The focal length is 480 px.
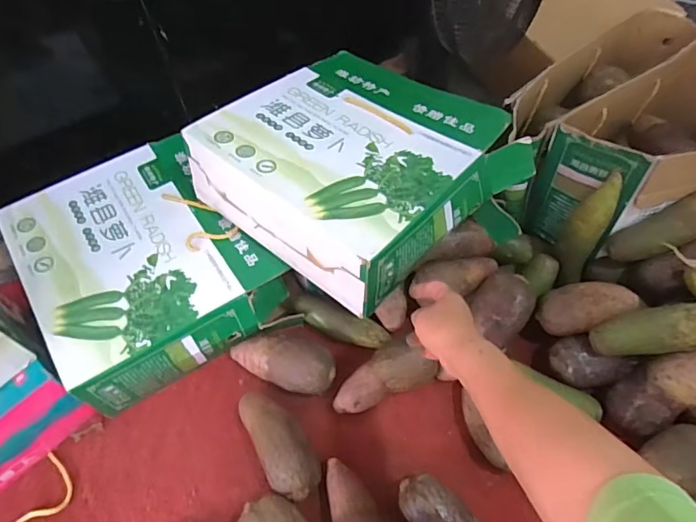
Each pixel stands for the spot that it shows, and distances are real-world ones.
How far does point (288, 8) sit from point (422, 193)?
2.327 feet

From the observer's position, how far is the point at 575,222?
2.372ft

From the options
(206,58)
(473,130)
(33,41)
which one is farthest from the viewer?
(33,41)

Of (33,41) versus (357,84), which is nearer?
(357,84)

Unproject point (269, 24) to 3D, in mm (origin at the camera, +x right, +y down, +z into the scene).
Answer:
(-178, -538, 1096)

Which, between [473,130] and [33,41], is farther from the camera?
[33,41]

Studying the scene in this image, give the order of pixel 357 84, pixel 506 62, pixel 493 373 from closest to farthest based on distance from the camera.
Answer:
pixel 493 373 → pixel 357 84 → pixel 506 62

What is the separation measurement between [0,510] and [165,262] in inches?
16.14

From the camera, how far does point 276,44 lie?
1.118 m

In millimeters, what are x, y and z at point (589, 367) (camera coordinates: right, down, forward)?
(351, 155, 697)

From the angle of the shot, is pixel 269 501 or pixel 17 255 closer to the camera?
pixel 269 501

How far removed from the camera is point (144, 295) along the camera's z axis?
0.710 metres

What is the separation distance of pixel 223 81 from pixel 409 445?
2.843 ft

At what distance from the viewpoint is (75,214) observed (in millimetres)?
781

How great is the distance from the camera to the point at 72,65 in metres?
1.004

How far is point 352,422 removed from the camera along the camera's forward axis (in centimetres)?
72.8

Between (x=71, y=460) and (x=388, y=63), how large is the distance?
3.282 ft

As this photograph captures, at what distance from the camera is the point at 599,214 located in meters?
0.693

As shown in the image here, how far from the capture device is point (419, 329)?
50.4cm

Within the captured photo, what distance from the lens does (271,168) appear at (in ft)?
2.140

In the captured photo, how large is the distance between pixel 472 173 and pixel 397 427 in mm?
383

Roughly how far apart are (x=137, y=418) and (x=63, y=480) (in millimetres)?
123

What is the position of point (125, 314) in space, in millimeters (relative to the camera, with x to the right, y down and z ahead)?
(-319, 76, 692)
